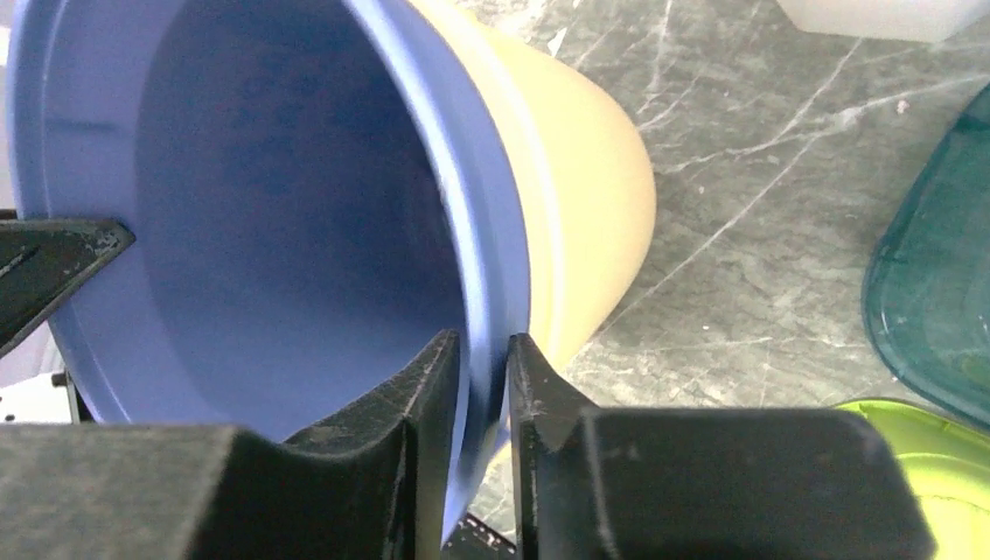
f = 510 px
Suppose another picture is butted against this photo's right edge. Is the white container at x=889, y=26 nearer that shared border than the opposite edge?
(A) yes
(B) no
Answer: A
Someone directly behind the camera, looking where it looks, wants to face the blue bucket at x=266, y=127. Should they turn left or right?
(A) right
(B) left
Answer: B
